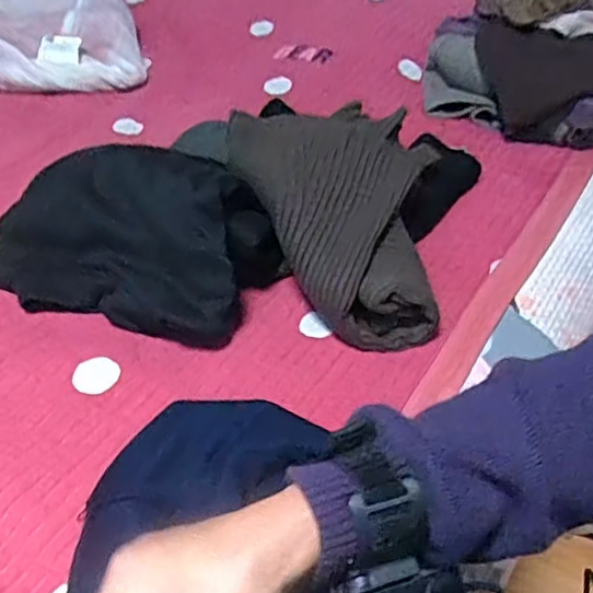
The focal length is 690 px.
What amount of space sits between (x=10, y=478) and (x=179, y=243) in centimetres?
26.0

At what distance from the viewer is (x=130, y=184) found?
0.706 meters

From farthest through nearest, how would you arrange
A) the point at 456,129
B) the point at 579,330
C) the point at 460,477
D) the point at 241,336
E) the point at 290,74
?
the point at 290,74
the point at 456,129
the point at 579,330
the point at 241,336
the point at 460,477

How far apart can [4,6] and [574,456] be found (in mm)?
1197

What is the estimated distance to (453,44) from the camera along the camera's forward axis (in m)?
1.070

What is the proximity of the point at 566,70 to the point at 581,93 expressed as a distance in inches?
1.41

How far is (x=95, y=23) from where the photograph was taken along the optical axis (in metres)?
1.167

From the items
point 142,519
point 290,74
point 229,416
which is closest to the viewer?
point 142,519

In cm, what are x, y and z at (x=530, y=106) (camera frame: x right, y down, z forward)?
(31.5, -25.2, 97.9)

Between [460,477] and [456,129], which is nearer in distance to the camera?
[460,477]

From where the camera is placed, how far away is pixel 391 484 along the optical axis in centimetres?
30.0

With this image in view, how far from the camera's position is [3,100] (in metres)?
1.067

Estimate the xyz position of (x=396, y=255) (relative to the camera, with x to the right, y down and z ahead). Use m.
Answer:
(0.097, -0.038, 0.681)

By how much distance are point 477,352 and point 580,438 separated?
0.391 meters

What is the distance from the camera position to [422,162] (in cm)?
79.0

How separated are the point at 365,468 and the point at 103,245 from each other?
1.594 ft

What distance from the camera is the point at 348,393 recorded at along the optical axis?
0.637 m

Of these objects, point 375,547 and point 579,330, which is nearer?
point 375,547

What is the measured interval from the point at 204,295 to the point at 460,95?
0.577 metres

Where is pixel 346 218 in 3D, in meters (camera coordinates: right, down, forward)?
(0.053, -0.080, 0.751)

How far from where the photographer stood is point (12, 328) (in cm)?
67.7

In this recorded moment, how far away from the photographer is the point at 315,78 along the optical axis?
1.106 m
